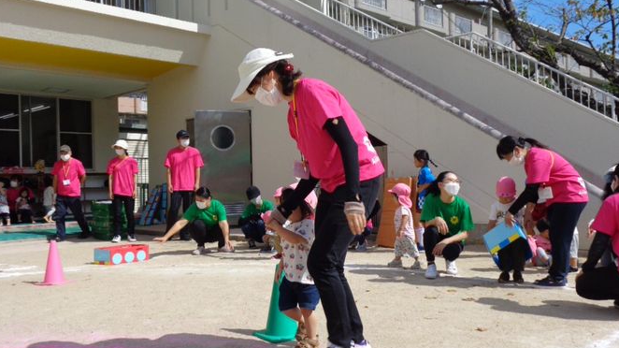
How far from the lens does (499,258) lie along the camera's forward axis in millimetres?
6374

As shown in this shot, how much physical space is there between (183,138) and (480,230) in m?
5.59

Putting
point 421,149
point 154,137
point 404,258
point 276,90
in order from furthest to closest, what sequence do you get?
point 154,137 → point 421,149 → point 404,258 → point 276,90

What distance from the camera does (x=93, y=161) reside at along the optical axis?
1793cm

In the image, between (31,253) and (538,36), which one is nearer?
(31,253)

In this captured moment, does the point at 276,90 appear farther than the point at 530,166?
No

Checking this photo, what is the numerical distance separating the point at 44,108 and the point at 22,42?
5448 millimetres

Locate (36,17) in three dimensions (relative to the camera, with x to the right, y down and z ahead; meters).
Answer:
(-5.51, -3.17, 11.92)

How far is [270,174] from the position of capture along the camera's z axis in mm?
13181

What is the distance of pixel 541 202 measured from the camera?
240 inches

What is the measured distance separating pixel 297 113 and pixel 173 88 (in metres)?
12.6

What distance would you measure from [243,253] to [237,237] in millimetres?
2486

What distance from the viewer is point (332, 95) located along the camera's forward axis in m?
3.44

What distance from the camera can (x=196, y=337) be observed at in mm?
4271

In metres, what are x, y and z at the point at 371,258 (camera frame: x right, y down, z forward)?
(0.90, 1.22, 8.41)

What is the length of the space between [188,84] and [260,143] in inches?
119

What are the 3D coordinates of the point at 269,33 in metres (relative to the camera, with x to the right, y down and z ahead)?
(-0.90, -3.20, 13.27)

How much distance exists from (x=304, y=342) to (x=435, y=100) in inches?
283

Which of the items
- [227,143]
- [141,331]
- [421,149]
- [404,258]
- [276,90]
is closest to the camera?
[276,90]

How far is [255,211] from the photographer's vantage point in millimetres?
9506

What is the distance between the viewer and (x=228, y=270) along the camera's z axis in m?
7.35

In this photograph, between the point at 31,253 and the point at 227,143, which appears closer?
the point at 31,253

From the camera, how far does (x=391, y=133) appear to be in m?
10.9
